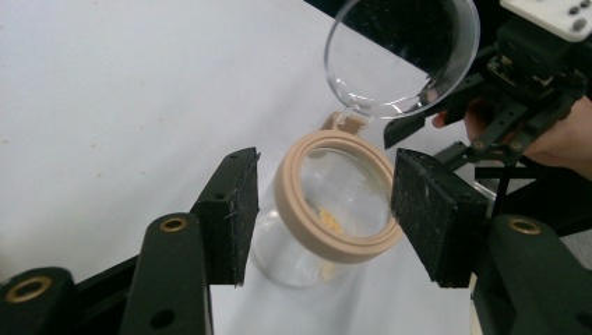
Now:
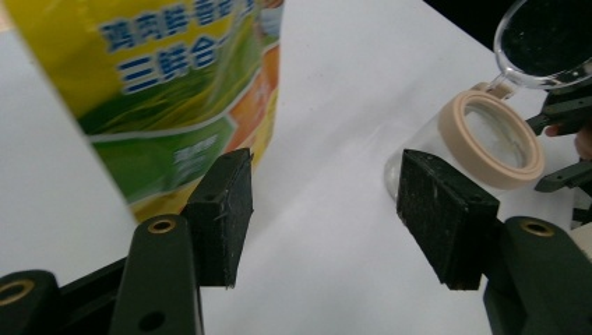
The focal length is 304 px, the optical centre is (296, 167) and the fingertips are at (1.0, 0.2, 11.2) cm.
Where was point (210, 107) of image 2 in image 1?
out of view
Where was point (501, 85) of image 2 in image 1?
[351, 119]
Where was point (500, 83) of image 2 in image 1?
[348, 116]
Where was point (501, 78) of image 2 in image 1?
[349, 111]
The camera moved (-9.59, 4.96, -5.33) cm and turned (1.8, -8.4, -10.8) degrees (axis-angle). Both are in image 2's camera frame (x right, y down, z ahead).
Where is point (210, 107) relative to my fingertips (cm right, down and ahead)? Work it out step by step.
In image 1: out of view, so can't triangulate
Depth ≈ 13.2 cm
Right of the camera = (x − centre x) × depth ÷ focal length = (210 − 296) × 13.2 ÷ 304 = -3.7 cm
Down from the camera = (y − centre y) × depth ÷ focal length = (107 − 167) × 13.2 ÷ 304 = -2.6 cm
Offset = (right, down, depth) − fingertips = (-3.7, -2.6, 13.2) − (1.0, 0.2, 11.2) = (-4.7, -2.8, 2.0) cm
Between the fingers? no
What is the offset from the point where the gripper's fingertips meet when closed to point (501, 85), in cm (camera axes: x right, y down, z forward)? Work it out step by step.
In image 1: (351, 119)
Lens distortion: small
Corrected for the turn = (351, 119) rotated by (-1.8, 8.4, 10.8) degrees = (406, 143)
Disparity in x = 406 − 501 = -95 px
Pixels from centre = 406 − 296 = 110 px
Depth = (focal length × move right − pixels from centre × move ahead) ÷ disparity = (304 × (-9.59) − 110 × (-5.33)) ÷ (-95) = (-2915.36 − (-586.3)) ÷ (-95) = -2329.06 ÷ (-95) = 24.5 cm
Right of the camera ≈ 16.8 cm
Down from the camera ≈ -6.7 cm
Offset = (right, down, depth) − fingertips = (16.8, -6.7, 24.5) − (1.0, 0.2, 11.2) = (15.8, -6.9, 13.3) cm
Between the fingers? no
